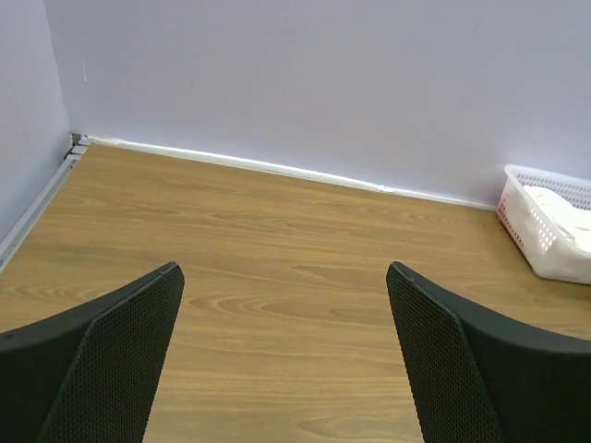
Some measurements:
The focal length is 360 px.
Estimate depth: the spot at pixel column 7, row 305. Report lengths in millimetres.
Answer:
398 mm.
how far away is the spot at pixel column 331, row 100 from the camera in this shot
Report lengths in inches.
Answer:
25.6 in.
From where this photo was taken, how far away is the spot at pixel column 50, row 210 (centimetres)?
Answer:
The camera is 50.9 cm from the spot at pixel column 50, row 210.
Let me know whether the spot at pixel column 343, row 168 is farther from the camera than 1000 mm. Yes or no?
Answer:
No
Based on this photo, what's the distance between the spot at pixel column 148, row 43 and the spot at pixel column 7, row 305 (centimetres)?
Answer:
Somewhere around 42.6 cm.
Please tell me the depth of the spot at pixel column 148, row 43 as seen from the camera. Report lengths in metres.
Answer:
Around 0.572 m.
